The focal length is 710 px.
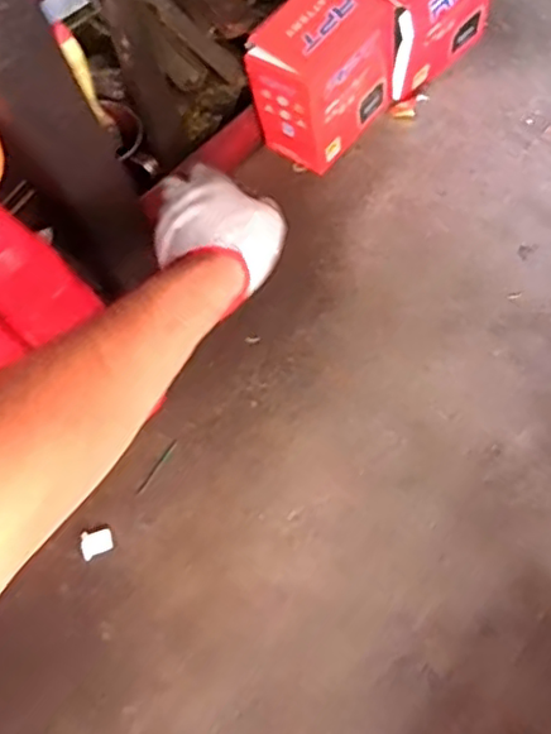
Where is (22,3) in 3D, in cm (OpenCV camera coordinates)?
(-13.8, -19.7, 37.4)

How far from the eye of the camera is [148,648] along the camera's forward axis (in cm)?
60.0

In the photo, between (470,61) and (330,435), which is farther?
(470,61)

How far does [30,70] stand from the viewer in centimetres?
39.4

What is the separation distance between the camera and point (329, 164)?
73.8 cm

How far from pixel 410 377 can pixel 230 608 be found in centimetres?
24.4

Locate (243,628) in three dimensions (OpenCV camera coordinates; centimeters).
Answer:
(-2.4, 20.3, 59.3)

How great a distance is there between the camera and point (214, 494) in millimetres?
632

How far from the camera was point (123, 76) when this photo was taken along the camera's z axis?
706mm

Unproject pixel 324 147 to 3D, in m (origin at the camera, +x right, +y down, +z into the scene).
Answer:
(0.050, -0.227, 0.710)

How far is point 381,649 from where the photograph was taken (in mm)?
571

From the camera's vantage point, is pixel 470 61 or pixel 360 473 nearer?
pixel 360 473

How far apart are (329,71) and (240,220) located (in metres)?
0.24

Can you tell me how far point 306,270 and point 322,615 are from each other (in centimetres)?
31.0

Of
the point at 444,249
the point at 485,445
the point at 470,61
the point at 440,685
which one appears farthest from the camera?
the point at 470,61

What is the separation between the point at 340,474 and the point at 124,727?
24.7 centimetres

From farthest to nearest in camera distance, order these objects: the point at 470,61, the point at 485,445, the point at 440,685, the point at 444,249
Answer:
1. the point at 470,61
2. the point at 444,249
3. the point at 485,445
4. the point at 440,685

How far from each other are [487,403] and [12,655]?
43.7 cm

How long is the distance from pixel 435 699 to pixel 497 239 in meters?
0.40

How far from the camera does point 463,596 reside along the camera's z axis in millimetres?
575

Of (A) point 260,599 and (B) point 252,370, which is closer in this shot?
(A) point 260,599

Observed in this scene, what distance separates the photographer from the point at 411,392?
64.1 centimetres

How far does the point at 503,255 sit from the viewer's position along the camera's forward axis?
2.219 feet
